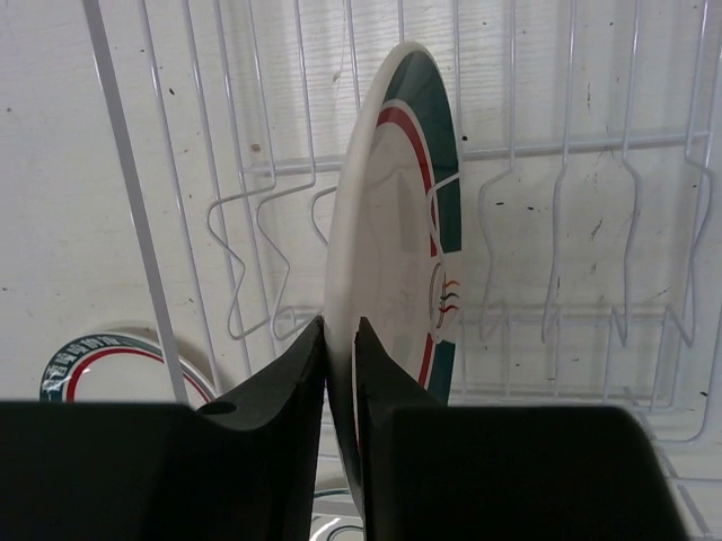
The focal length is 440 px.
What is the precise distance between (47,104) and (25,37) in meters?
0.045

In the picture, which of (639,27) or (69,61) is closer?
(639,27)

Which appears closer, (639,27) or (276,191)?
(639,27)

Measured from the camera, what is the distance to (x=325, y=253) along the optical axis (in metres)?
0.323

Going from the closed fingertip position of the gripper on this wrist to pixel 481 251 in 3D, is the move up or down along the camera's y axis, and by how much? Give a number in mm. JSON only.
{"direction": "up", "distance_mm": 34}

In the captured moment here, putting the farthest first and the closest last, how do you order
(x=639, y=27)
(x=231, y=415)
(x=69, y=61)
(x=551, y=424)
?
(x=69, y=61) > (x=639, y=27) > (x=231, y=415) > (x=551, y=424)

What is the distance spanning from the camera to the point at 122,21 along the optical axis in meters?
0.301

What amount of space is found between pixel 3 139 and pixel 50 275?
0.115m

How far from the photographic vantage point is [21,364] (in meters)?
0.422

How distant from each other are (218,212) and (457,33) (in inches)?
8.00

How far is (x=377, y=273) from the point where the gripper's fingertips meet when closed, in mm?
34

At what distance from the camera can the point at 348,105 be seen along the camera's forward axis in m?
0.288

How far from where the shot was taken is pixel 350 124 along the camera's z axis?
292mm

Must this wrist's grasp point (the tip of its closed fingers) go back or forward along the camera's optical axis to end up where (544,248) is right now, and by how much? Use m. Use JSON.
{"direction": "forward", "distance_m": 0.142}

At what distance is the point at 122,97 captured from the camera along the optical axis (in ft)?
1.043

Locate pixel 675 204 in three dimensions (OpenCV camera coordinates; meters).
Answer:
(0.192, -0.044, 0.267)

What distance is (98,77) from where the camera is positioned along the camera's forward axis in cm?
31.7

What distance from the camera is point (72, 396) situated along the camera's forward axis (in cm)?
40.5

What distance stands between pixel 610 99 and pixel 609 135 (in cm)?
2.0

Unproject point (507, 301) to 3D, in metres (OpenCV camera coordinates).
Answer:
(0.101, 0.017, 0.307)

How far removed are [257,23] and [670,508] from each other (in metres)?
0.324

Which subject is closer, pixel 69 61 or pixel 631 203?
pixel 631 203

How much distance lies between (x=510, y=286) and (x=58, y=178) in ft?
1.178

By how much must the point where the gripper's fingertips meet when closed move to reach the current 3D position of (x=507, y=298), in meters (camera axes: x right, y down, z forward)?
(0.107, -0.002, 0.157)

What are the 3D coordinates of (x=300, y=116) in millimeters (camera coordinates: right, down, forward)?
(-41, -108, 297)

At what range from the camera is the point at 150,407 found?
0.034 metres

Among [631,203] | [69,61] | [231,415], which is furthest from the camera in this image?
[69,61]
